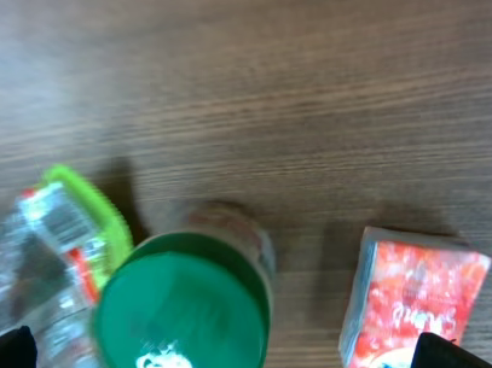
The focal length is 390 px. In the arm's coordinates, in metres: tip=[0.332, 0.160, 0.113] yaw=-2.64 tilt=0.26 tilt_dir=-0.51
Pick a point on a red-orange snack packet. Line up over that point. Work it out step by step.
Red-orange snack packet: pixel (422, 273)
Going straight down, the gripper lands at: (242, 275)
Gap right in the picture ≈ 0.078 m
Gap up in the picture ≈ -0.012 m
Picture right, in the arm's axes = (cos(yaw), sin(yaw)) = (cos(-2.64), sin(-2.64)) = (-0.877, -0.481)
Picture up, in the arm's axes = (-sin(yaw), cos(yaw)) = (0.481, -0.877)
Move = gap right × picture right + gap up × picture up = 0.078 × (-0.877, -0.481) + (-0.012) × (0.481, -0.877) = (-0.074, -0.027) m
Goal = tip + move = (0.332, 0.160) + (-0.074, -0.027) = (0.258, 0.133) m
Distance to move = √((-0.074)² + (-0.027)²) = 0.079 m
Lined up before the move (within 0.02 m)? 0.079 ≥ 0.02, so no
